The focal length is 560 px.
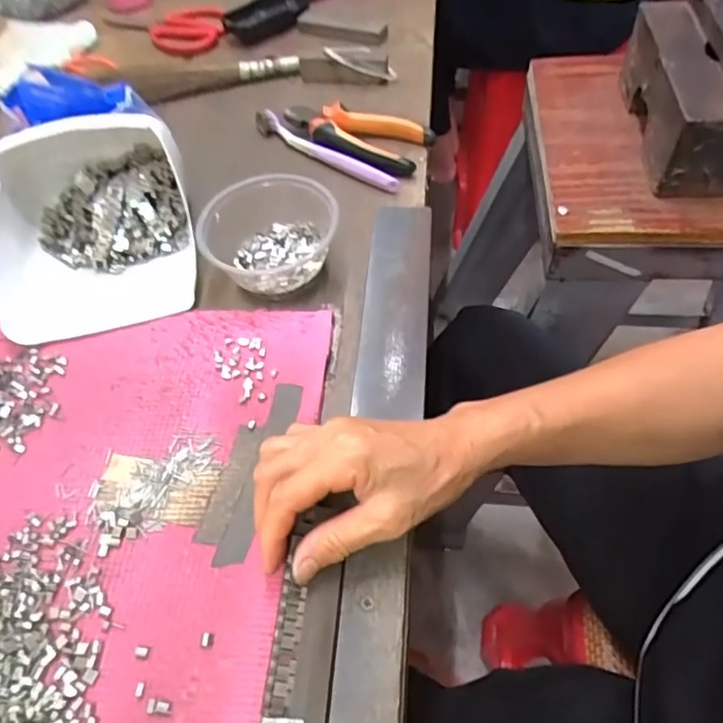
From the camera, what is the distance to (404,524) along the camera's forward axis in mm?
294

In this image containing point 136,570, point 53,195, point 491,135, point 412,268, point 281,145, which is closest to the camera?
point 136,570

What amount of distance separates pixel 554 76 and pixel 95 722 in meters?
0.728

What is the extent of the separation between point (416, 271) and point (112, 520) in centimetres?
27.8

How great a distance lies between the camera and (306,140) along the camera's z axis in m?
0.536

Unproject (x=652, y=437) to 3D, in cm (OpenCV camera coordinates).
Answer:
(17.4, 4.6, 33.5)

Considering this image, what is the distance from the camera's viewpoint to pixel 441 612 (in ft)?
3.141

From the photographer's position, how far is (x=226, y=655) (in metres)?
0.297

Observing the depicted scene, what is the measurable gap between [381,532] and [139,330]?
0.252m

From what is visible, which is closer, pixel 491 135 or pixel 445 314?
pixel 445 314

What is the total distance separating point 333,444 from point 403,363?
11.9cm

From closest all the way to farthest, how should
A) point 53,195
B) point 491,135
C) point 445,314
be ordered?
point 53,195
point 445,314
point 491,135

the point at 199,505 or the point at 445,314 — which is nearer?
the point at 199,505

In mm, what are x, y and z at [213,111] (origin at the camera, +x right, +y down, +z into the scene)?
(-153, -260, 579)

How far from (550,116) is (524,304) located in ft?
0.671

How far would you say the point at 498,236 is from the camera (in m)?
0.908

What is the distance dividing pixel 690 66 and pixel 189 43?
1.836 ft

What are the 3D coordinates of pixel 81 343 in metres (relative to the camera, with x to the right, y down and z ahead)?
(-0.213, -0.014, 0.425)

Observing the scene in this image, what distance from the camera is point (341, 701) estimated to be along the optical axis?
11.47 inches

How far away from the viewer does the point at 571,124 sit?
23.57 inches

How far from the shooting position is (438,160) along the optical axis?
1366 mm

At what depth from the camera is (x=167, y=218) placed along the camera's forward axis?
47.3cm

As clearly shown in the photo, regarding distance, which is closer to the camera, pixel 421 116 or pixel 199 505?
pixel 199 505
